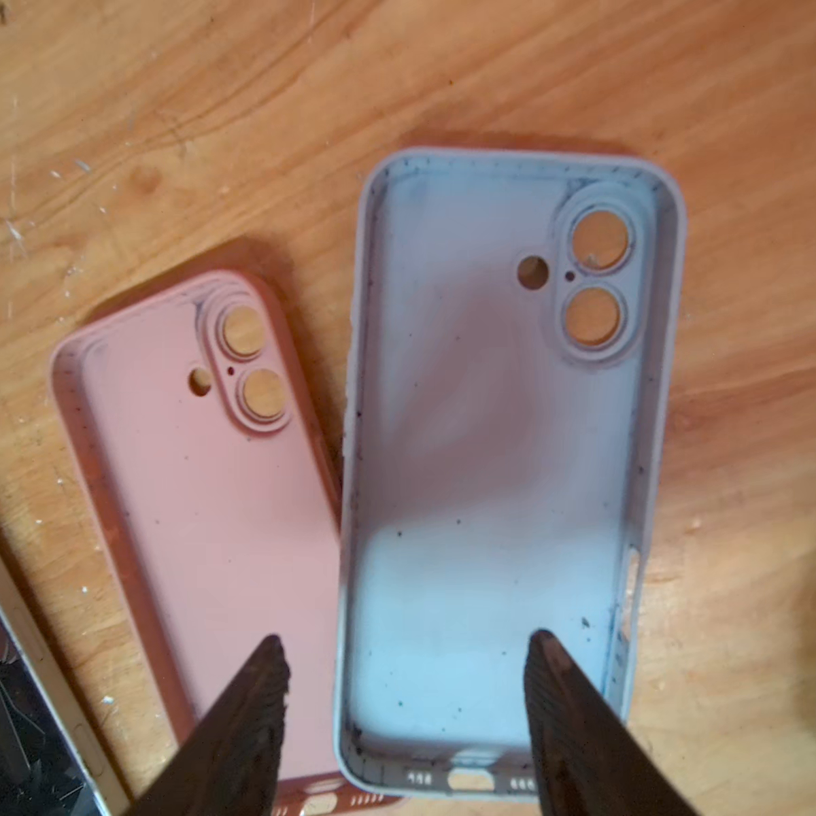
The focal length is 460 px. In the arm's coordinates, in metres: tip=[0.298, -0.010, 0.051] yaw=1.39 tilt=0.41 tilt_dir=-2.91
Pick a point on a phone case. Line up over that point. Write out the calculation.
Phone case: at (502, 440)
Going straight down, the gripper lands at: (423, 580)
Error right in the picture ≈ 0.021 m
Error up in the picture ≈ 0.036 m
Picture right, in the arm's axes = (cos(yaw), sin(yaw)) = (cos(1.39), sin(1.39)) = (0.180, 0.984)
Picture up, in the arm's axes = (-sin(yaw), cos(yaw)) = (-0.984, 0.180)
Move = error right × picture right + error up × picture up = 0.021 × (0.180, 0.984) + 0.036 × (-0.984, 0.180) = (-0.032, 0.027) m
Goal = tip + move = (0.298, -0.010) + (-0.032, 0.027) = (0.266, 0.017) m
Length of the move = √((-0.032)² + 0.027²) = 0.042 m
Already lined up (within 0.02 m)? 0.042 ≥ 0.02, so no
